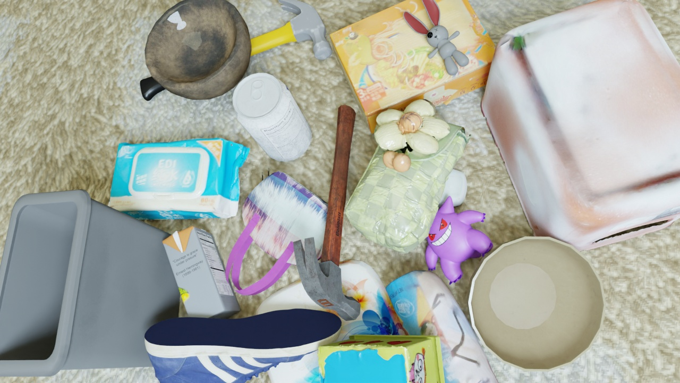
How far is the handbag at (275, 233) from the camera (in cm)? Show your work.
Opposite edges: (281, 171), (247, 295)
Physical size across the line of sight ≈ 17.7 cm
Size in the image = sqrt((281 - 247)^2 + (295 - 171)^2) = 129 px
Focal length ≈ 490 px
Depth = focal length * physical size / size in the image = 490 * 17.7 / 129 = 67.2 cm
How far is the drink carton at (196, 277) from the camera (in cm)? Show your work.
Opposite edges: (183, 229), (216, 317)
Physical size across the line of sight ≈ 12.9 cm
Size in the image = sqrt((216 - 183)^2 + (317 - 229)^2) = 94 px
Depth = focal length * physical size / size in the image = 490 * 12.9 / 94 = 67.2 cm
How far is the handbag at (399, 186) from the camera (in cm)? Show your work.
Opposite edges: (430, 102), (379, 244)
Physical size across the line of sight ≈ 18.4 cm
Size in the image = sqrt((430 - 379)^2 + (244 - 102)^2) = 151 px
Depth = focal length * physical size / size in the image = 490 * 18.4 / 151 = 59.7 cm
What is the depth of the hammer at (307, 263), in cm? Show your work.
Opposite edges: (340, 105), (344, 320)
Physical size across the line of sight ≈ 28.1 cm
Size in the image = sqrt((344 - 340)^2 + (320 - 105)^2) = 215 px
Depth = focal length * physical size / size in the image = 490 * 28.1 / 215 = 64.0 cm
